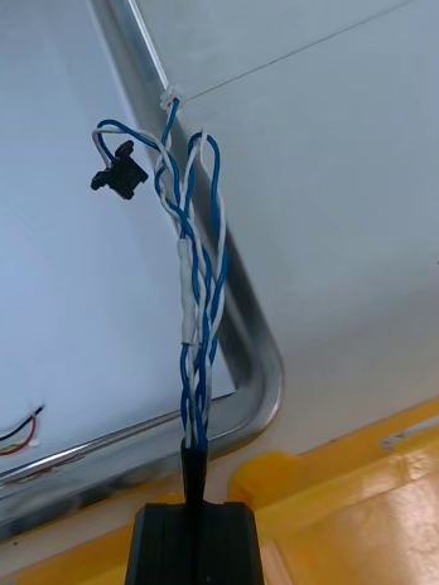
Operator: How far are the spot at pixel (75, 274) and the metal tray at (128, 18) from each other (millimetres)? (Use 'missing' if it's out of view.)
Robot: 144
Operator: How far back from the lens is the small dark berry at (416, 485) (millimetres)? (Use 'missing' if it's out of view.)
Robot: missing
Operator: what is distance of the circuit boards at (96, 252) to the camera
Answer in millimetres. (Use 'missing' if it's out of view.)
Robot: missing
